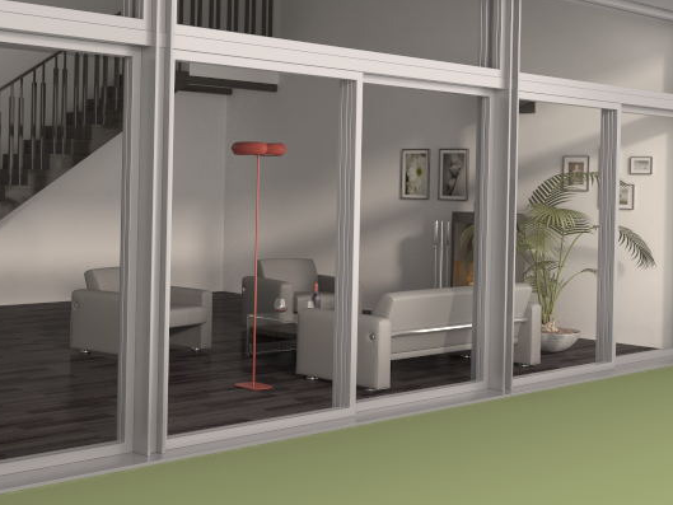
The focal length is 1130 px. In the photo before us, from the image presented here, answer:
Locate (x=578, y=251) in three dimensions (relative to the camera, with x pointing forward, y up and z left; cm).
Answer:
(1172, 2, -243)

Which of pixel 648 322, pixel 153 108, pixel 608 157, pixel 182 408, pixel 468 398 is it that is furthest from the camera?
pixel 648 322

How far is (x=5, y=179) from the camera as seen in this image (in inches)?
482

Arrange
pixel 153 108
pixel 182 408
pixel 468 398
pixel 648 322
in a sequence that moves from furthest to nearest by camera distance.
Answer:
pixel 648 322 → pixel 468 398 → pixel 182 408 → pixel 153 108

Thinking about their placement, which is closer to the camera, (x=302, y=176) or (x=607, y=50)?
(x=607, y=50)

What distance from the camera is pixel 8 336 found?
10.4m

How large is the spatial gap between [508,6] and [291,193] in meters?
6.53

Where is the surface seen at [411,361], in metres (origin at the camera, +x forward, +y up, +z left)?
(9.78, -0.93, -0.63)

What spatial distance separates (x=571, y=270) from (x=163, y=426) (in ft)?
21.7

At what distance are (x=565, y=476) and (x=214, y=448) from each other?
1874 millimetres

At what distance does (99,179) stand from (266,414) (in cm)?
717

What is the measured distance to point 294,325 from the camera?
10004 mm

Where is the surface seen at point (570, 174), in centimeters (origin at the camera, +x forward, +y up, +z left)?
(1072, 73, -216)

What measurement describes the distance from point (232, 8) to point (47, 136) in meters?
3.47

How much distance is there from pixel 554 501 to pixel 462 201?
7287 millimetres

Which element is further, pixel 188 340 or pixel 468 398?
pixel 188 340

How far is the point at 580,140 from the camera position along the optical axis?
11.7 meters

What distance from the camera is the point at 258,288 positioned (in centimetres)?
1123

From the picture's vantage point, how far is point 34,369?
28.5 feet

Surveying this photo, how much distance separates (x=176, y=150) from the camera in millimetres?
14680

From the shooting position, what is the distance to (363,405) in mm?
7498

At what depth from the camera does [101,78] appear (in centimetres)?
1372

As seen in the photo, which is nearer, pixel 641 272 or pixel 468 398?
pixel 468 398
